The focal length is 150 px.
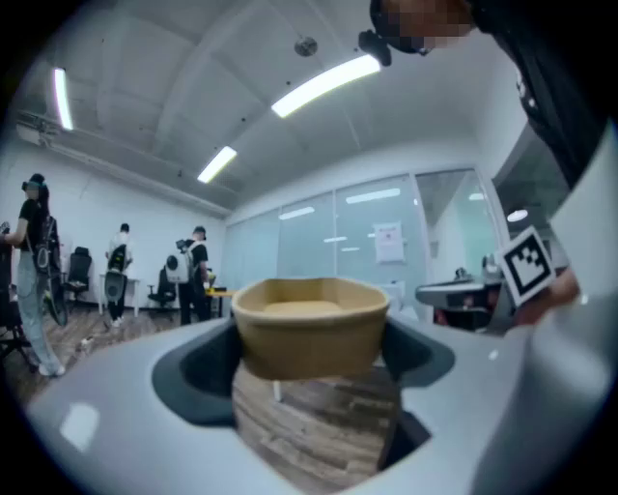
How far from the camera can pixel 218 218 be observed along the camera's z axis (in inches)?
137.82

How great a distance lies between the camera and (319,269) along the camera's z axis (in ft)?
6.412

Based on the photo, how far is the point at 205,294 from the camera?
164.3 cm

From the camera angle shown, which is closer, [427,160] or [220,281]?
[427,160]

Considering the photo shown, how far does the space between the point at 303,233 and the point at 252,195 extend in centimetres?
184.8

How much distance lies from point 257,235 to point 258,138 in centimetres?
188.4

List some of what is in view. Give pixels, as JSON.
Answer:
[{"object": "container", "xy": [309, 327]}]

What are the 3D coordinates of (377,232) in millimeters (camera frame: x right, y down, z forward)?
(801, -185, 1644)

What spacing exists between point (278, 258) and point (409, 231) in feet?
6.280

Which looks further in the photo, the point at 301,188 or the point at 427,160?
the point at 301,188

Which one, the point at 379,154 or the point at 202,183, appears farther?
the point at 202,183

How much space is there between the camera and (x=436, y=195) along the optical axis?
1408mm

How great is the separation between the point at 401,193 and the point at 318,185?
4.095 feet

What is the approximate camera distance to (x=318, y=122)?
2.018m

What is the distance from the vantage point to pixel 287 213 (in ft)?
8.062

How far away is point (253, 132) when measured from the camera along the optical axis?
6.970 ft

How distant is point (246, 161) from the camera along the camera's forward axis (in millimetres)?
2809

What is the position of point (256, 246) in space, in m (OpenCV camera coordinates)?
(-1.038, -0.037, 2.722)
